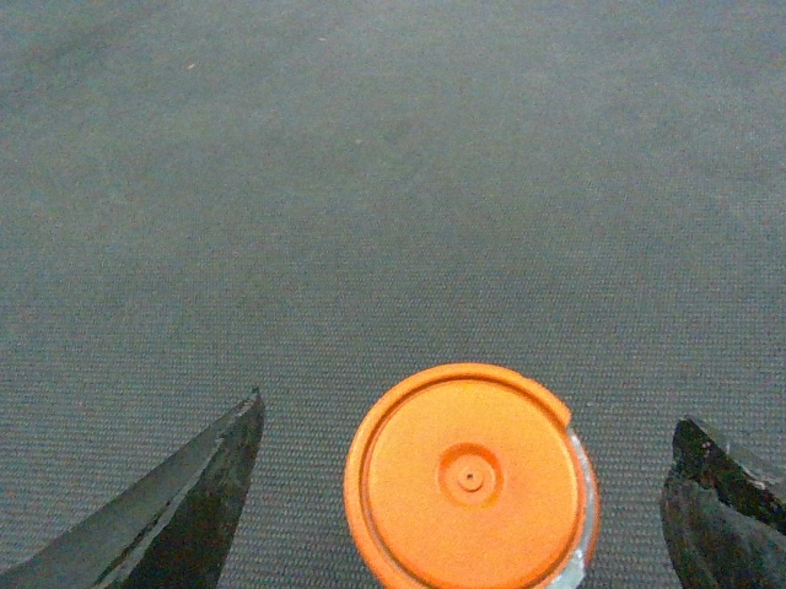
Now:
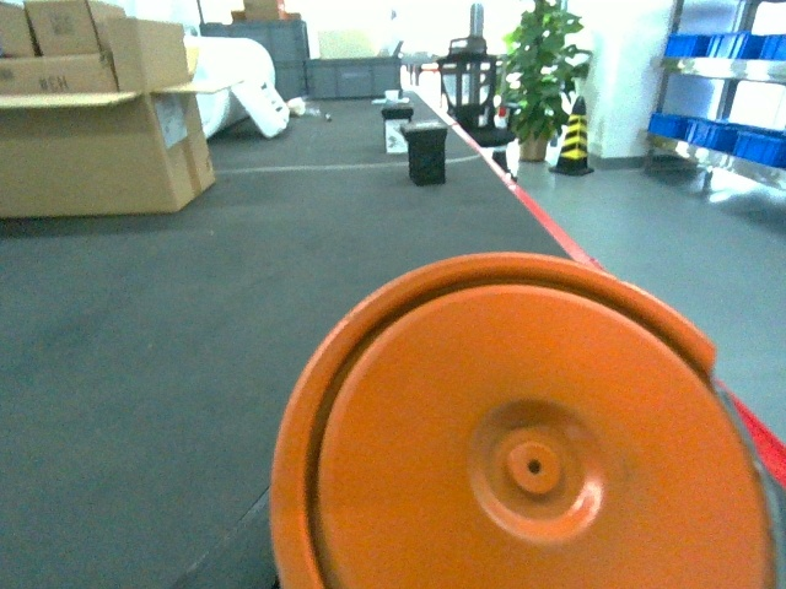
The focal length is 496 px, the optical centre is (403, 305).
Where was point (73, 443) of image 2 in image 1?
[99, 202]
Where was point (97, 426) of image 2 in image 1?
[136, 178]
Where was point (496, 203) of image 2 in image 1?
out of view
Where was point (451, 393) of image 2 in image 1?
moved
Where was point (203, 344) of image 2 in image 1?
[294, 62]
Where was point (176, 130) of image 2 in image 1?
out of view
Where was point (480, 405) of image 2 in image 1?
moved
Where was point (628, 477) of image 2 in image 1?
moved
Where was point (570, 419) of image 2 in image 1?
moved
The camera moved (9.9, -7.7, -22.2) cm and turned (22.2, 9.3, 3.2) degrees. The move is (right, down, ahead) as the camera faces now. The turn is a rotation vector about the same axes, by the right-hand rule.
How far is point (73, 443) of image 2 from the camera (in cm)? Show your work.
Match in image 1: (99, 202)
Lens distortion: small
Corrected for the turn = (99, 202) rotated by (-22.2, -9.3, -3.2) degrees = (-27, 418)
Shift in x = -27 - 73 = -100 px
Pixels from centre = -27 - 403 = -430 px
Depth = (focal length · move right - pixels from centre · move ahead) / shift = (496 · 9.9 - (-430) · (-22.2)) / (-100) = (4910.4 - 9546) / (-100) = -4635.6 / (-100) = 46.4 cm
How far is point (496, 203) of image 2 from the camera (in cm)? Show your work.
Match in image 1: out of view, so can't triangulate
Depth by eye ≈ 108.4 cm
